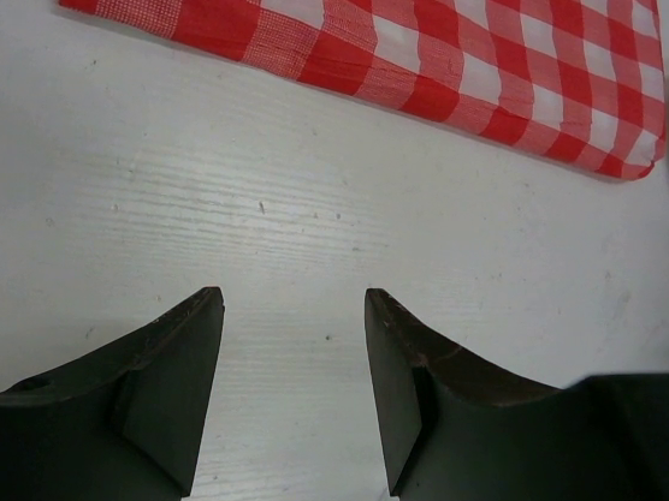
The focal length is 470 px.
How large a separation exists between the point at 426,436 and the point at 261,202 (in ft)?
0.541

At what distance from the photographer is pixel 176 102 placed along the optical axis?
20.7cm

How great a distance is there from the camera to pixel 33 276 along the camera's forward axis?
173 mm

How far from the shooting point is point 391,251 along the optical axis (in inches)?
10.45

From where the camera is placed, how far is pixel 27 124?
0.574 ft

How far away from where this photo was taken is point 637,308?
15.75 inches

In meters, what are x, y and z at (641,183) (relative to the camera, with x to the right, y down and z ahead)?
(0.272, -0.060, 0.422)

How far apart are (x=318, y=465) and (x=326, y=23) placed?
0.216m

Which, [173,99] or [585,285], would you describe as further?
[585,285]

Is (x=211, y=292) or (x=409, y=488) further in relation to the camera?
(x=211, y=292)

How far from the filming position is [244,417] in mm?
213

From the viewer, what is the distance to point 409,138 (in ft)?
0.915

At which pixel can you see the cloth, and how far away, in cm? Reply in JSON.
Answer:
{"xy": [412, 36], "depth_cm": 26.1}

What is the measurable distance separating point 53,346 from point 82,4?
5.36 inches

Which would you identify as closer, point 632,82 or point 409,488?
point 409,488

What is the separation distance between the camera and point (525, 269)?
12.85 inches

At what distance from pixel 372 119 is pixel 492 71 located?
3.54 inches

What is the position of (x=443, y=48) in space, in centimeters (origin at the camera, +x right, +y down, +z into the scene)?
(6.2, -11.6, 27.1)
